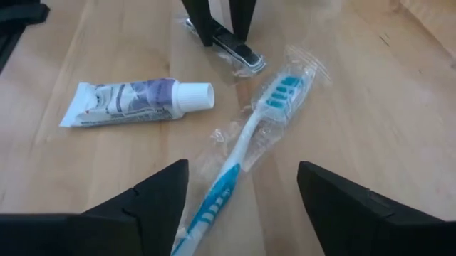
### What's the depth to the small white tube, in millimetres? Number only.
131

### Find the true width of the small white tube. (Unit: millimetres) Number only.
24

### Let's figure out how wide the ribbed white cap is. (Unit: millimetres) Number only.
22

